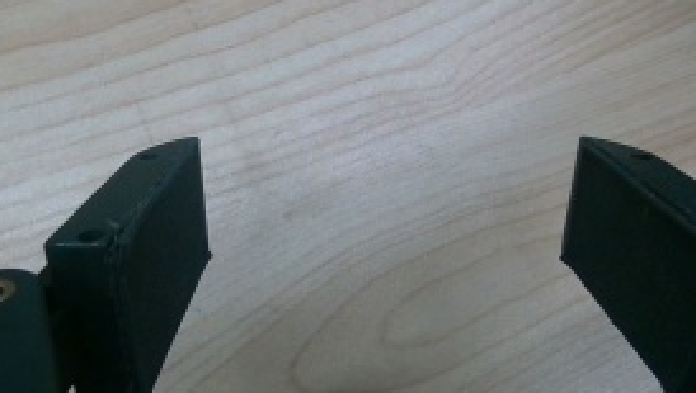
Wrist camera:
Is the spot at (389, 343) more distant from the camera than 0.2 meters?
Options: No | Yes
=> No
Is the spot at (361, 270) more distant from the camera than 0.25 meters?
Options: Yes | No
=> No
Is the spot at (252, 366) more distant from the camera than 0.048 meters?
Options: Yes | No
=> Yes
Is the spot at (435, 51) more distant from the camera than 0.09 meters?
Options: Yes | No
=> Yes
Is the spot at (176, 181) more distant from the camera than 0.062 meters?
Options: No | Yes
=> Yes
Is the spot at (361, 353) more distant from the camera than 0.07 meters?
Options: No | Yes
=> Yes
